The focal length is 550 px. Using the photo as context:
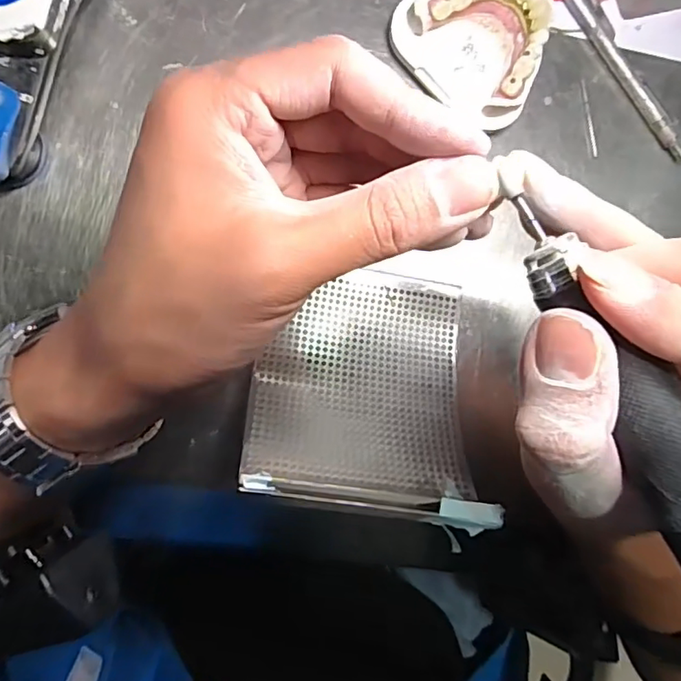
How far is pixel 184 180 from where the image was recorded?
0.134m

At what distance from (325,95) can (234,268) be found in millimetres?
52

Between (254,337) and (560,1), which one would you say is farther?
(560,1)

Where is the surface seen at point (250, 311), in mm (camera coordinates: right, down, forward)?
(-22, -8, 134)

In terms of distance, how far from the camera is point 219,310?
5.24 inches

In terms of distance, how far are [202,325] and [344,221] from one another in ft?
0.143

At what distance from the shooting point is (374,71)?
0.433 ft

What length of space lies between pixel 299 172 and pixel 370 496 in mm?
133

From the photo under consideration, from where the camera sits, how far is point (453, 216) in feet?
0.467

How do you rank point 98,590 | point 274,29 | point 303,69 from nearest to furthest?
1. point 303,69
2. point 98,590
3. point 274,29

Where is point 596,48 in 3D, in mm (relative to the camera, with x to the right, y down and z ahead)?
(142, -164, 290)

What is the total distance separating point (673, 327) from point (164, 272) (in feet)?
0.389

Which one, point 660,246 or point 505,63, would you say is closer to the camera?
point 660,246

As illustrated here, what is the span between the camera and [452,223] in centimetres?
14.3

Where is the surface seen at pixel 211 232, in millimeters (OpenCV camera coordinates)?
(-32, -28, 133)

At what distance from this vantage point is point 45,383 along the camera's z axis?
15.4cm

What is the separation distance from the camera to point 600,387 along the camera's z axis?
0.428 feet

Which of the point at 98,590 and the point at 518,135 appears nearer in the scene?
the point at 98,590

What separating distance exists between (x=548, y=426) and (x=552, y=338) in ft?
0.068

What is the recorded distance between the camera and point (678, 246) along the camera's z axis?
5.56 inches

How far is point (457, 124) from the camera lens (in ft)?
0.435

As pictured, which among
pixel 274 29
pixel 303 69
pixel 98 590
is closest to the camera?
pixel 303 69

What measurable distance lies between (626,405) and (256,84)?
0.120 meters
